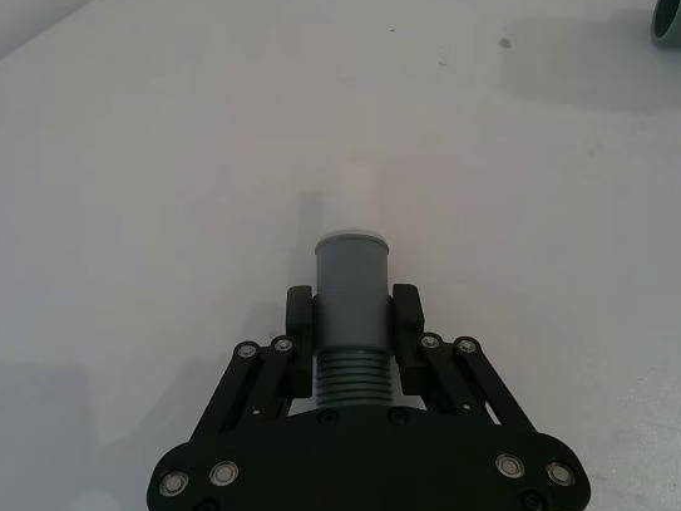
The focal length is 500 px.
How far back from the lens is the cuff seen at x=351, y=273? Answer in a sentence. That's 16.1 centimeters.
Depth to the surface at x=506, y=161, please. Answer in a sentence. The surface at x=506, y=161 sits about 19.5 centimeters away.
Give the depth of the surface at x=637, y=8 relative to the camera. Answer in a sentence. That's 23.7 centimeters.
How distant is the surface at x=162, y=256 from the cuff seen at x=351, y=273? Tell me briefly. roughly 7.9 centimeters
